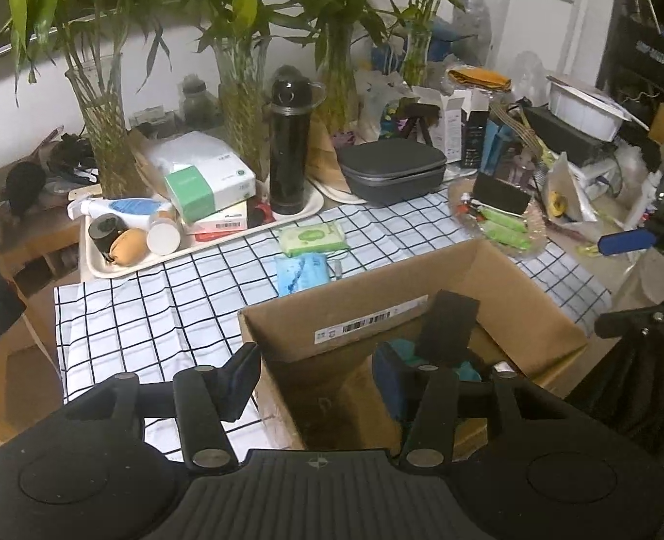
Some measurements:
Is a black flask visible? Answer yes or no.

yes

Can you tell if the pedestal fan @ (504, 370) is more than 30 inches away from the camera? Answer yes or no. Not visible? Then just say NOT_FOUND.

NOT_FOUND

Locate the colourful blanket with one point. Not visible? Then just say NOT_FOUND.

NOT_FOUND

Any white tray in view? Answer yes or no.

yes

Taking 9.4 inches as the threshold, is the checked tablecloth @ (151, 314) beyond it from the camera? Answer yes or no. Not visible? Then just say NOT_FOUND.

yes

Can you see the open cardboard box? Answer yes or no.

yes

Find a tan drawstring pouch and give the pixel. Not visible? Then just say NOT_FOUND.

NOT_FOUND

